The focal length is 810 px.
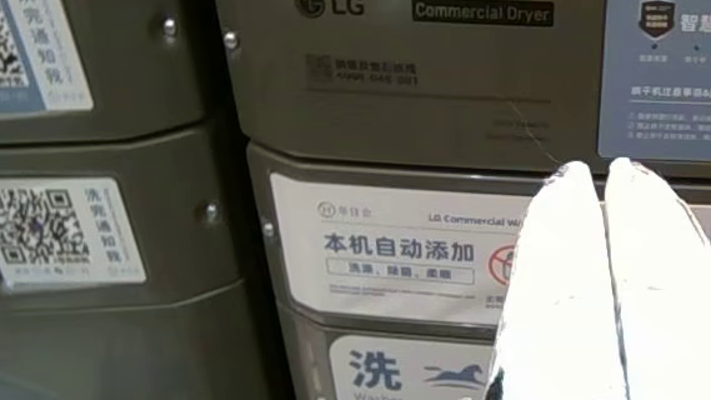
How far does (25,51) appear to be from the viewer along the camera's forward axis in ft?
1.74

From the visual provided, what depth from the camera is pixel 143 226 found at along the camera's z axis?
59.1 centimetres

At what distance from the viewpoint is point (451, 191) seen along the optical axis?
0.50 meters

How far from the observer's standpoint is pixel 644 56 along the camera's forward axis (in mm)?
417

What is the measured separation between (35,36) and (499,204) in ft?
0.94

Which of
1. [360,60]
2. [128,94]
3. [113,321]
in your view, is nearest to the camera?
[360,60]

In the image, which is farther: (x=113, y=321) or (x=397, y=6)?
(x=113, y=321)

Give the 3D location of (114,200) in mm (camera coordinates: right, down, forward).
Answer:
(-153, 1, 582)

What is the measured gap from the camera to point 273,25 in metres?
0.47

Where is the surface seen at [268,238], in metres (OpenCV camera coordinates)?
(-0.056, 0.026, 0.580)

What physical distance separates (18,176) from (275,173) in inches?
6.61

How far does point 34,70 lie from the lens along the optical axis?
536 mm

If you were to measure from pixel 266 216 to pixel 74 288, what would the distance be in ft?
0.51

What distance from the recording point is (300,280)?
1.883 feet

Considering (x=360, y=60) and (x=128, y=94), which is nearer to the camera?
(x=360, y=60)

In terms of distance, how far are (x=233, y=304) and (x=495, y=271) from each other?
0.22 meters

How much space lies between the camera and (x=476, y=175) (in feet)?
1.60

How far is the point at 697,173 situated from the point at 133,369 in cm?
44.5

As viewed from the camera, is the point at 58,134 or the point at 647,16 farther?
the point at 58,134

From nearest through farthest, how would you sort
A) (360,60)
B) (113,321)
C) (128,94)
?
(360,60)
(128,94)
(113,321)

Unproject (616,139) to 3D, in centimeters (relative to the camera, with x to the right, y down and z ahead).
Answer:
(14.8, -3.5, 44.6)

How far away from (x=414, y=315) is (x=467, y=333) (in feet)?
0.13

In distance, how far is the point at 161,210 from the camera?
1.927 ft
